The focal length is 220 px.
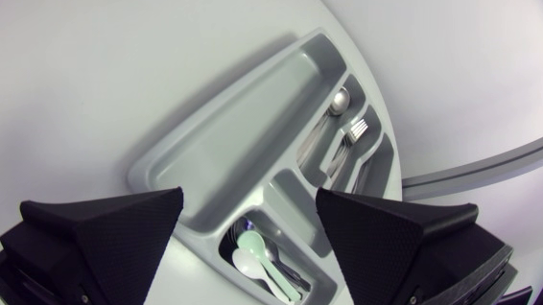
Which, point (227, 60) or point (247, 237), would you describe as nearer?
point (247, 237)

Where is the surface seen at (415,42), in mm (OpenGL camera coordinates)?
(423, 300, -465)

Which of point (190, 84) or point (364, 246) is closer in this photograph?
point (364, 246)

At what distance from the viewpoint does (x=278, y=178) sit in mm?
234

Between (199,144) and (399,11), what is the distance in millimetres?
610

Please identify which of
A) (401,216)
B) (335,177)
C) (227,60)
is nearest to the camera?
(401,216)

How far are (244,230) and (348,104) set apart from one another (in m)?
0.285

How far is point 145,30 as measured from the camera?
7.50 inches

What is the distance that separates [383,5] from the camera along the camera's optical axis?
44.2cm

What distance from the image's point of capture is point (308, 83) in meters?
0.344

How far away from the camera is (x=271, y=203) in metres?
0.238

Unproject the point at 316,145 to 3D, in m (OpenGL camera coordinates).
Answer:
(0.065, 0.010, -0.316)

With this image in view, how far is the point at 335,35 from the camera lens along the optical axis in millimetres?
479

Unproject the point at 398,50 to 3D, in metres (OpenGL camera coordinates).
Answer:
(0.383, 0.289, -0.513)

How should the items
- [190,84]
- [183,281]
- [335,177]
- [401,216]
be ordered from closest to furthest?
1. [401,216]
2. [183,281]
3. [190,84]
4. [335,177]

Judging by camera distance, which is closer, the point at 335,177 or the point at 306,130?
the point at 306,130

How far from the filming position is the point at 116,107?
0.163m

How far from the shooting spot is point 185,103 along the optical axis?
0.210 meters

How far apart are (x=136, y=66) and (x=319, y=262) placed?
295 millimetres

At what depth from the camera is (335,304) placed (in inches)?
11.50

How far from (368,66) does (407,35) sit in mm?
170

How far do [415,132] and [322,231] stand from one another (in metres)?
0.625
